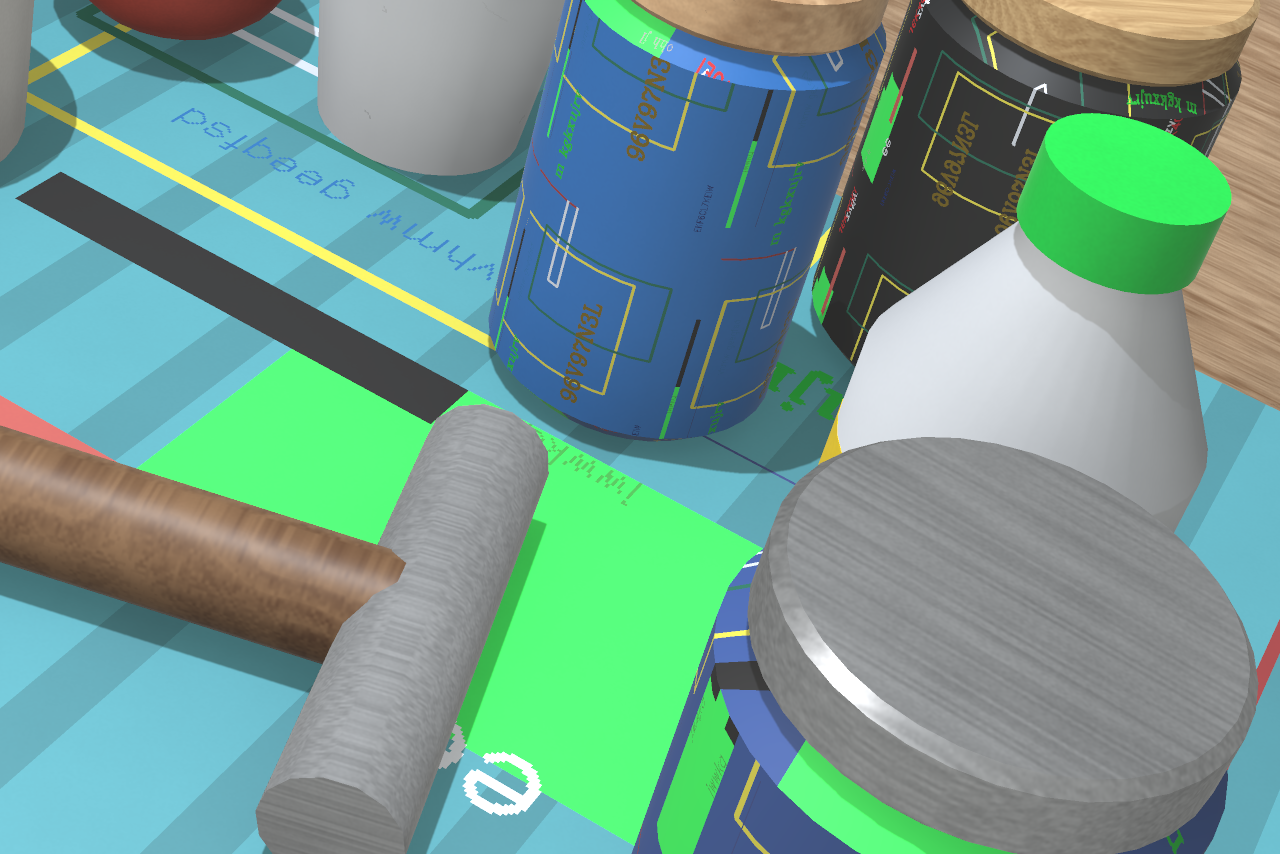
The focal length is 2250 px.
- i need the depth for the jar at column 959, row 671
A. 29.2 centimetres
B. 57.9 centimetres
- A
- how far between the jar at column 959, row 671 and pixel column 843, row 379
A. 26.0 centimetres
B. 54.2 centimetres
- A
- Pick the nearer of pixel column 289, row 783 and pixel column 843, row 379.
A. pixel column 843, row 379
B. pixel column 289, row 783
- B
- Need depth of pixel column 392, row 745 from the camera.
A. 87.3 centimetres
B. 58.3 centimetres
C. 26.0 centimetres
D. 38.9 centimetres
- D
